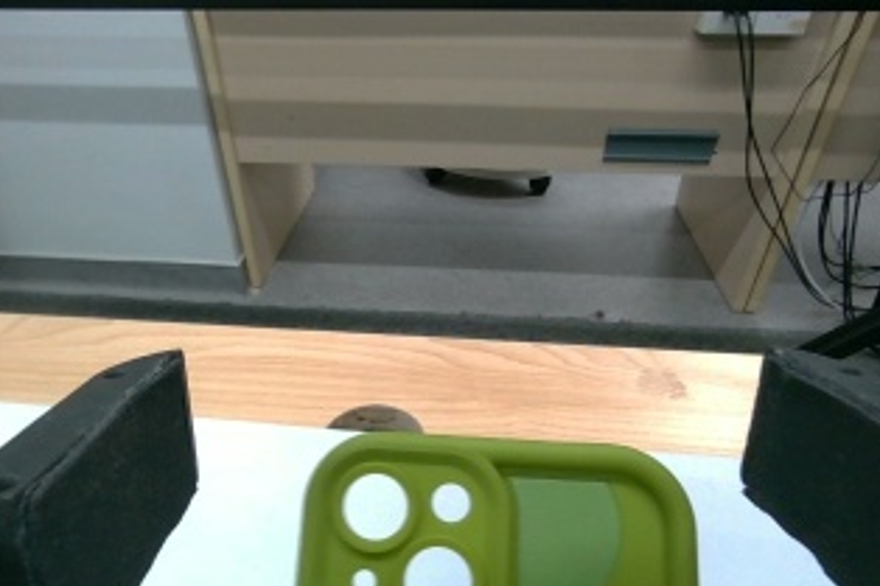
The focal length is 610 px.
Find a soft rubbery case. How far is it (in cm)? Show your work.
Pixel: (497, 559)
Endpoints: (301, 552), (693, 552)
Size in pixels = 693 − 301 = 392 px
Actual size ≈ 7.5 cm
Depth = focal length × actual size / size in pixels = 610 × 7.5 / 392 = 11.7 cm
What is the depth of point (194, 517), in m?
0.236
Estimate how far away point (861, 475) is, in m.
0.070
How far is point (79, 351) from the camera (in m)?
0.351
